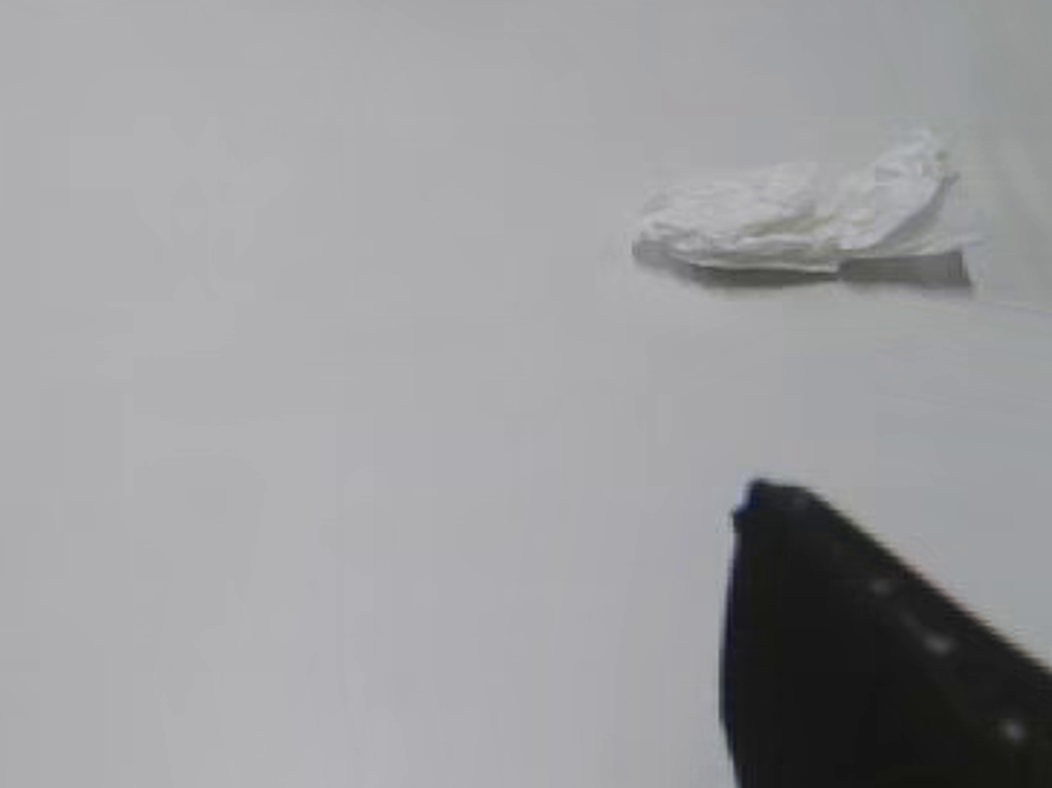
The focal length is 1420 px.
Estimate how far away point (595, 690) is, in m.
0.360
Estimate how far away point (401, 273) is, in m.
0.456
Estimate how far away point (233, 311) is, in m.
0.446
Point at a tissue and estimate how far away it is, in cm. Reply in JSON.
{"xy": [798, 218], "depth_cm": 44.3}
